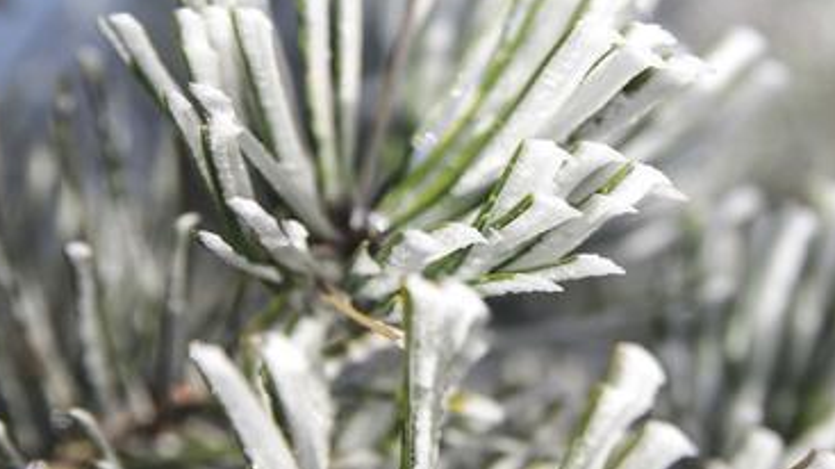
Input: How much distance separates the camera from the frozen pine sprig @ (x=463, y=119)?
Output: roughly 315 mm
Input: Which of point (x=513, y=196) and point (x=342, y=369) is at the front, depth-wise?
Output: point (x=513, y=196)
Input: How far from the camera would you say point (x=224, y=140) is?
Output: roughly 283 mm
Input: Point (x=615, y=463) — depth?
Output: roughly 289 mm
Input: I need the actual distance from the frozen pine sprig @ (x=463, y=119) to point (x=224, y=140), not the on-screen one.
Output: roughly 46 mm
Input: How far is point (x=513, y=196) from point (x=342, y=369)?
Output: roughly 64 mm
